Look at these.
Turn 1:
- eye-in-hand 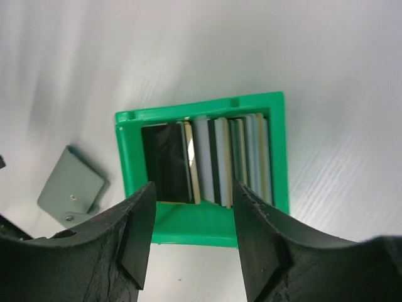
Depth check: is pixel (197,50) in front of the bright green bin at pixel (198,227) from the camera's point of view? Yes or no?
no
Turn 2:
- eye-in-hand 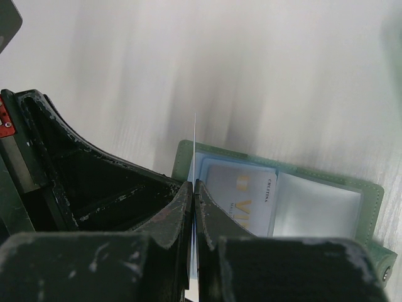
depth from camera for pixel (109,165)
16 cm
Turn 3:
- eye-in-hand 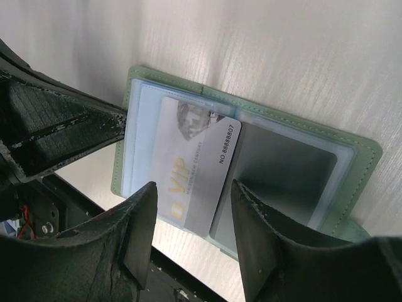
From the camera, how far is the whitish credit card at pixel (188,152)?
16 cm
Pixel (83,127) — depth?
17 cm
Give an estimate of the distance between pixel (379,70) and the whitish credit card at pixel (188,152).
11 cm
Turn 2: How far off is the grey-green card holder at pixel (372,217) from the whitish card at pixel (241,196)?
10 cm
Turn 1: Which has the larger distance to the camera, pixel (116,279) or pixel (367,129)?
pixel (367,129)
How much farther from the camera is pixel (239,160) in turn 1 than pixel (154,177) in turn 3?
5 cm
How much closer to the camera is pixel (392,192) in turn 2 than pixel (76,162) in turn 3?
8 cm
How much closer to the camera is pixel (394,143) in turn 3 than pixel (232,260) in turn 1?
17 cm
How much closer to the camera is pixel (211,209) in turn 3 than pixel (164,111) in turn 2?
9 cm
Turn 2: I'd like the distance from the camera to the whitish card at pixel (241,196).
19 cm
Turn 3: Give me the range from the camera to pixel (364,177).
12 cm
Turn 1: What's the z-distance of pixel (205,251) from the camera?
30 cm
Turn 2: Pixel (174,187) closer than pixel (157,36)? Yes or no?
yes
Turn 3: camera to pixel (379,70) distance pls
11 cm
